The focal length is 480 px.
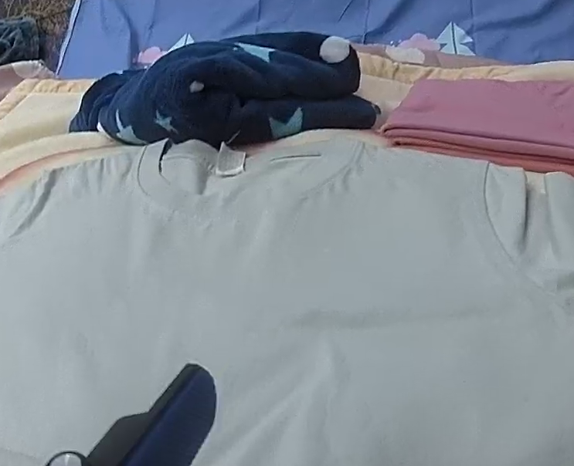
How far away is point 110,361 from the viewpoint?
0.23 meters

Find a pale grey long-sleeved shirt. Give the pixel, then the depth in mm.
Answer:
(330,298), 243 mm

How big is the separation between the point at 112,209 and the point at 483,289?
0.852ft

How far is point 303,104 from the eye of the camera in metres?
0.42

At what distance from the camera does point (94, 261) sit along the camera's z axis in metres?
0.29

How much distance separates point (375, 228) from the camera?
28.4cm

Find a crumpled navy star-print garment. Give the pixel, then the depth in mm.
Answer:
(229, 89), 389 mm

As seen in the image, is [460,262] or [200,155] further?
[200,155]

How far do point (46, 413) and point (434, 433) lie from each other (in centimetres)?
18.4

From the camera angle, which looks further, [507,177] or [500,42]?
[500,42]

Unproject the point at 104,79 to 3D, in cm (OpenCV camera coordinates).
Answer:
(-24.9, -19.5, 56.9)

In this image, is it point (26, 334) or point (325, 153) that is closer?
point (26, 334)

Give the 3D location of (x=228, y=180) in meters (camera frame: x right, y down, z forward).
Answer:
(-0.044, -0.038, 0.348)

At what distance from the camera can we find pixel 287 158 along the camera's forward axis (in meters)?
0.36

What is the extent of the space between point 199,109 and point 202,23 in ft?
2.35

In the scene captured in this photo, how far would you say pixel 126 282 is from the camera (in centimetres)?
27.3

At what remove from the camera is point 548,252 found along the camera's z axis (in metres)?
0.24

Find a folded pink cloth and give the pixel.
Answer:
(501, 120)

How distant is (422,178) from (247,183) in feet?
0.41

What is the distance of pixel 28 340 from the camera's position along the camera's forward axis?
0.24 metres
